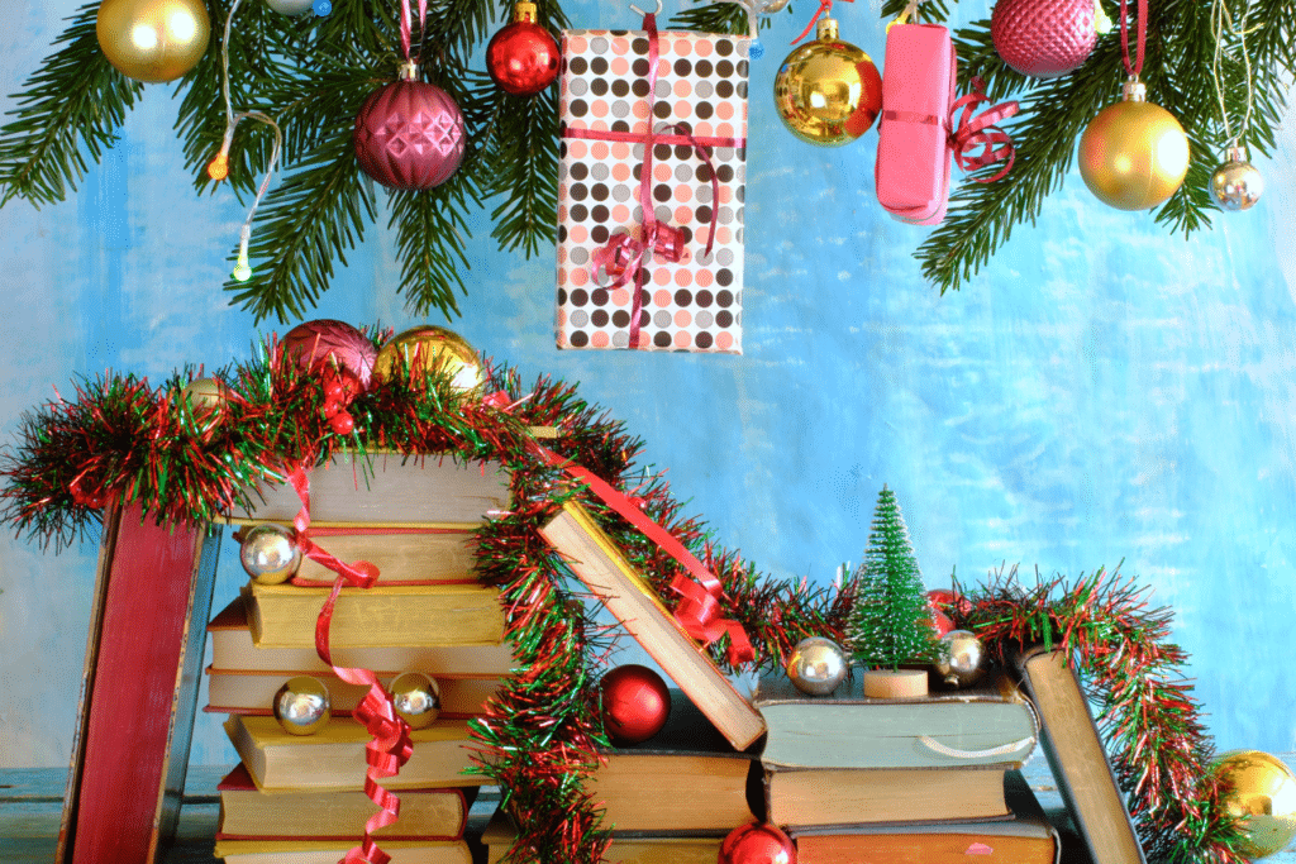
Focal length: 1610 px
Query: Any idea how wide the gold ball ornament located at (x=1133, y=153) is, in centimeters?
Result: 6.0 cm
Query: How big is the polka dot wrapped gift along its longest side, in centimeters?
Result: 19.0 cm
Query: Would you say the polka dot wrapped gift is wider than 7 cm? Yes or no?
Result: yes
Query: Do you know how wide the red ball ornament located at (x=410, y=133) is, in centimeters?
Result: 6.2 cm
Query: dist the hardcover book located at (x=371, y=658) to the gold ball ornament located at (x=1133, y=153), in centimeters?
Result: 49.6 cm
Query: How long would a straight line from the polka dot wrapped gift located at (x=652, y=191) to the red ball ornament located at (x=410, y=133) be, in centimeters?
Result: 14.1 cm
